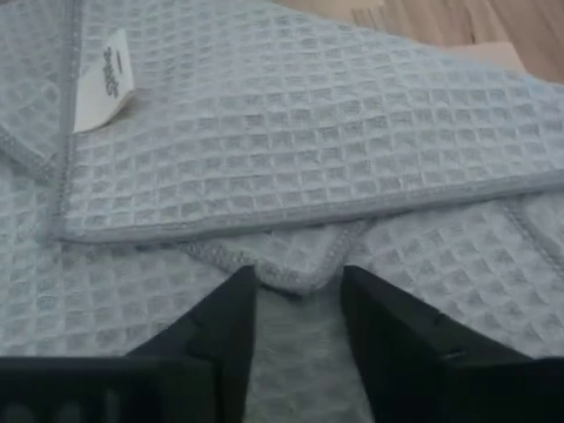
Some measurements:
The depth of pixel column 67, row 207 is 4.6 inches.
As the crow flies, pixel column 12, row 281 to pixel column 81, row 260 is 0.9 inches.
In camera coordinates, pixel column 81, row 260 has a depth of 4.5 inches.
